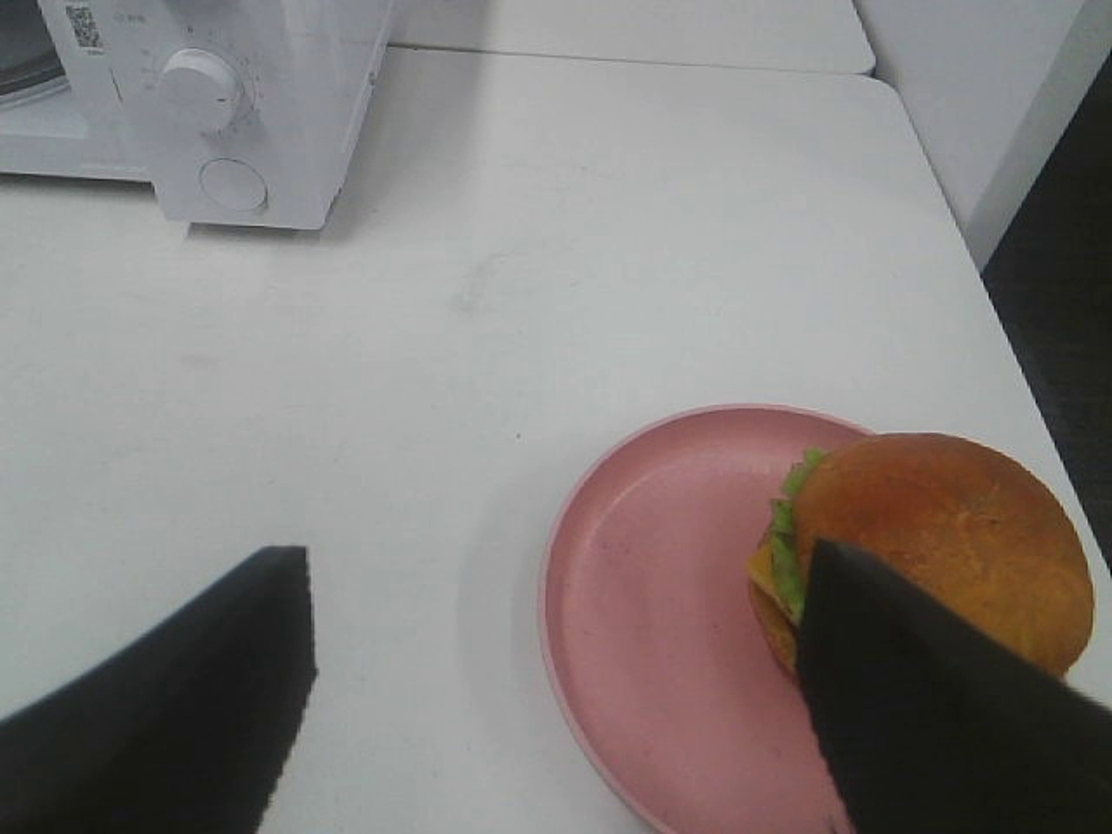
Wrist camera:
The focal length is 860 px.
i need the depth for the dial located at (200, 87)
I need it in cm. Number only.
42.5

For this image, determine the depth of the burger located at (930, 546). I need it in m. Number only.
0.269

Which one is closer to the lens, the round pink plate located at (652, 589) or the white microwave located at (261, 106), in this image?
round pink plate

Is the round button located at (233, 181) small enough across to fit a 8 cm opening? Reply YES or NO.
YES

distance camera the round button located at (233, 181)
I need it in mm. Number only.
487

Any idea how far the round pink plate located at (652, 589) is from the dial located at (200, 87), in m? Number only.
0.321

